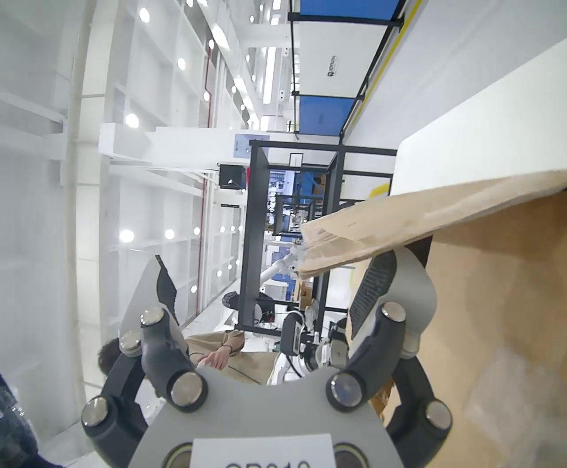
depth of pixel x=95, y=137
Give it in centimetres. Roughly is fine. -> 251 centimetres.
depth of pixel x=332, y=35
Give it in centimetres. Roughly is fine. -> 214 centimetres.
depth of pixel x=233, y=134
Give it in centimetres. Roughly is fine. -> 291 centimetres.
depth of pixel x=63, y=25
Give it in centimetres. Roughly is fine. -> 212 centimetres.
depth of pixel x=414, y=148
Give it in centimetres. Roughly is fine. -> 52 centimetres.
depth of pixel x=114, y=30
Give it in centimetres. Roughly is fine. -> 235 centimetres.
